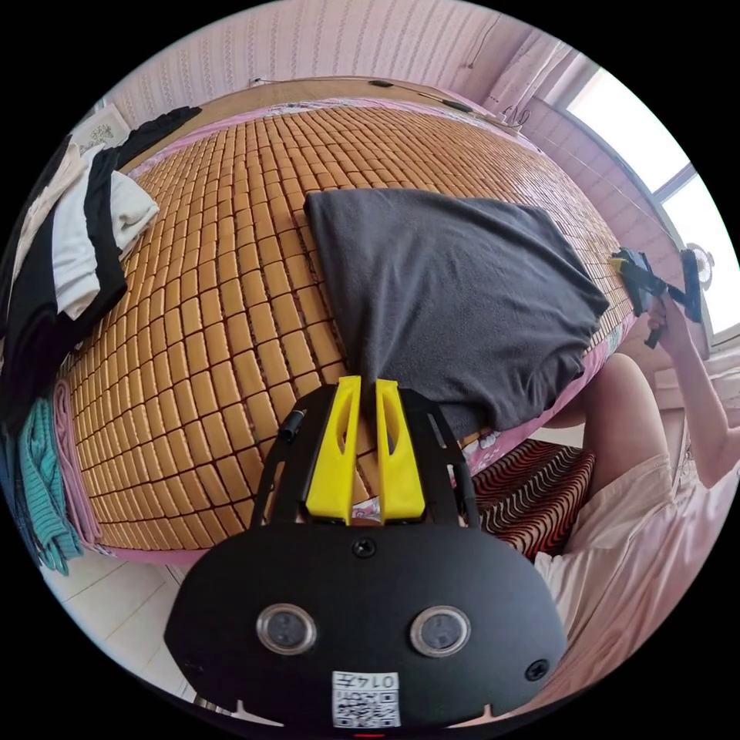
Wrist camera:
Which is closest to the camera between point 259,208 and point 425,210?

point 259,208

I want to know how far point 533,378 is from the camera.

0.243 metres

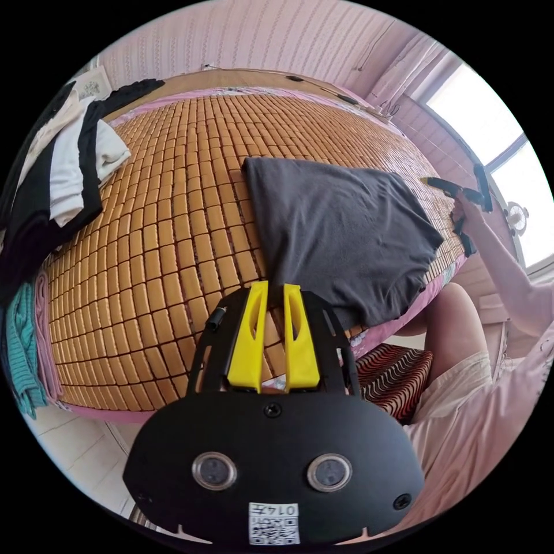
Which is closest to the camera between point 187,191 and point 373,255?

point 187,191

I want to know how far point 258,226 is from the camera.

0.238 metres

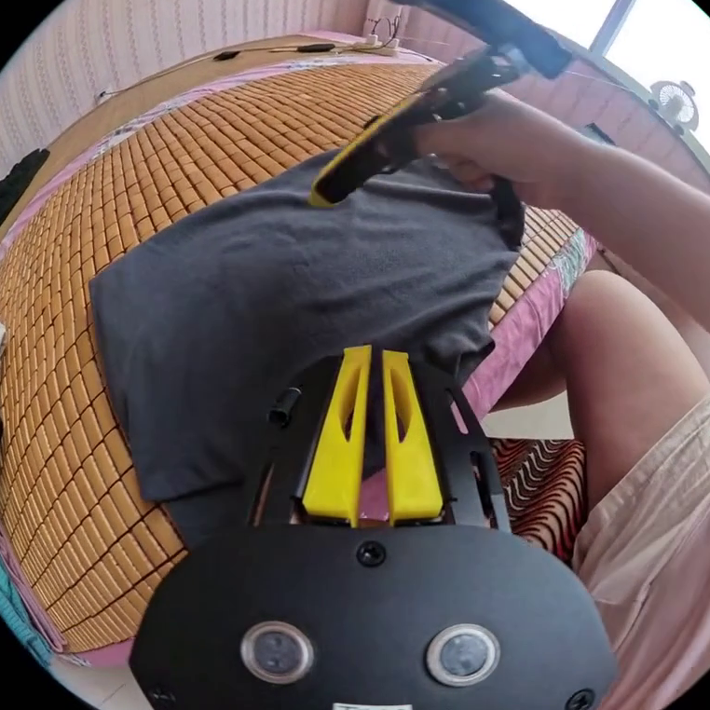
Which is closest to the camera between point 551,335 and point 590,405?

point 590,405

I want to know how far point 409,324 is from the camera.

0.254 metres

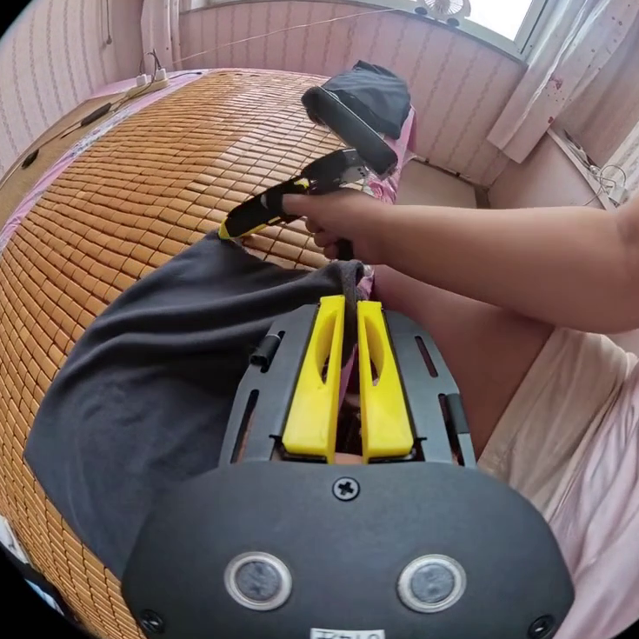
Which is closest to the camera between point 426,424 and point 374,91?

point 426,424

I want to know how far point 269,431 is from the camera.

0.067 metres

